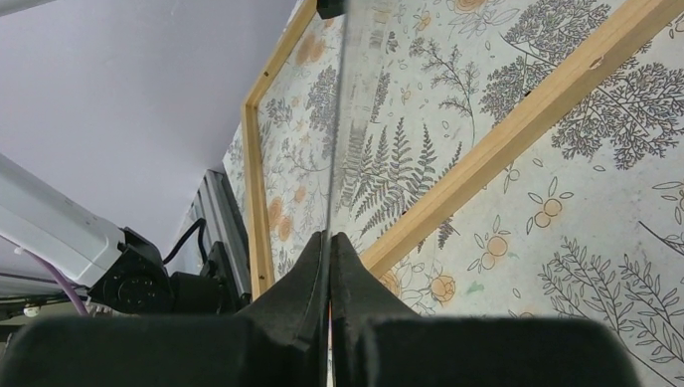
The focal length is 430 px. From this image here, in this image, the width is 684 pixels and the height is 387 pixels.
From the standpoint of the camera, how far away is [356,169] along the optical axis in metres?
0.376

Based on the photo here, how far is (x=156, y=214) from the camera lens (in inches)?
30.52

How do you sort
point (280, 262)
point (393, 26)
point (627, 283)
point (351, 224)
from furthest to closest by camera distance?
point (280, 262), point (393, 26), point (351, 224), point (627, 283)

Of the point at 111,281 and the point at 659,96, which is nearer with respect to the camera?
the point at 659,96

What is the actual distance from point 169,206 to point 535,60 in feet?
2.241

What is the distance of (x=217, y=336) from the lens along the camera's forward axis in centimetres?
3.2

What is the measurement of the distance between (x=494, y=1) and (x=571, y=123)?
4.75 inches

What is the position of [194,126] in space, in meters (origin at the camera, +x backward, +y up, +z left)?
(-0.720, 0.113, 0.250)

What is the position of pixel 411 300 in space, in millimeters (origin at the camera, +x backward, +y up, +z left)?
(-283, -70, -45)

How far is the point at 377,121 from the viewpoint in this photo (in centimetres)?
37.3

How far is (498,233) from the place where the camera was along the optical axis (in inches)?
9.62

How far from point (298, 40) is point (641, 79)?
1.490 feet

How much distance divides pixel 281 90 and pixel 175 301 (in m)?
0.300

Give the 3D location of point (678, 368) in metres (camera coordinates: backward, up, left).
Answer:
(-0.164, -0.066, -0.127)

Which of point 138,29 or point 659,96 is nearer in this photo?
point 659,96

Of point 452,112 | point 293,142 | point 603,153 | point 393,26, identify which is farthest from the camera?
point 293,142

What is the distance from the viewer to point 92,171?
2.276ft

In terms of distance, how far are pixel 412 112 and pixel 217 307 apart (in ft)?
1.046

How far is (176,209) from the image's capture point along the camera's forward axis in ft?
2.577

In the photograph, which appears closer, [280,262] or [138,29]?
[280,262]

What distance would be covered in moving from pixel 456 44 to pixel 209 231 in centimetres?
48.3

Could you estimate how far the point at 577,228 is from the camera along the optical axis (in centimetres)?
20.9

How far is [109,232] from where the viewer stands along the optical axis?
1.416 feet
